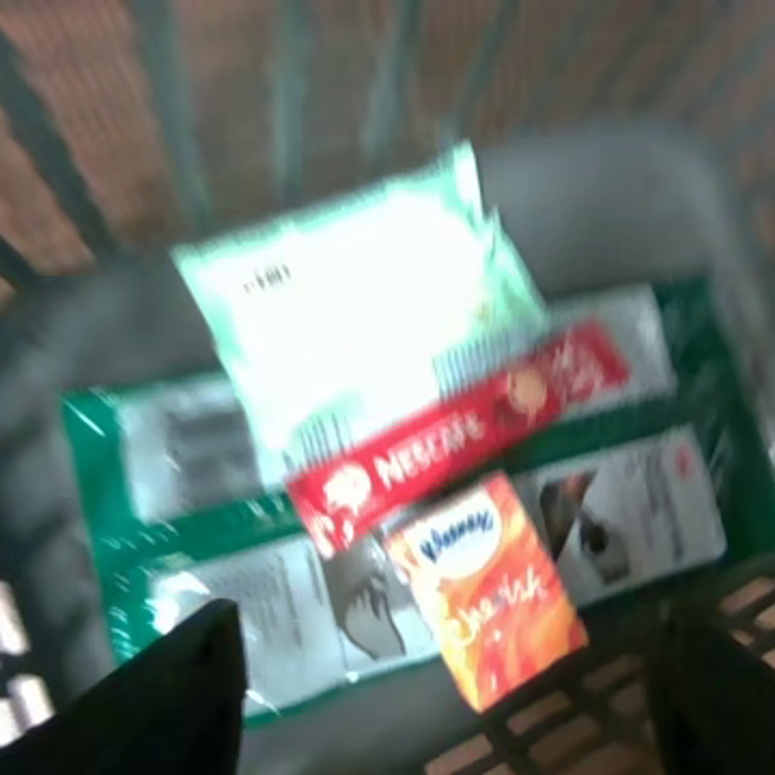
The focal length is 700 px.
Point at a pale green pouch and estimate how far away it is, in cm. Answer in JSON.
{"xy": [364, 291], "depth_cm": 28.2}
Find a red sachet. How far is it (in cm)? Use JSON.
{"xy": [451, 431], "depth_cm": 29.1}
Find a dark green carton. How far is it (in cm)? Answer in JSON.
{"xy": [181, 466], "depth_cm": 27.0}
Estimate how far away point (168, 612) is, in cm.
26.3
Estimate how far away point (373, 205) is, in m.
0.293
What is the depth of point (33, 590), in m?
0.253
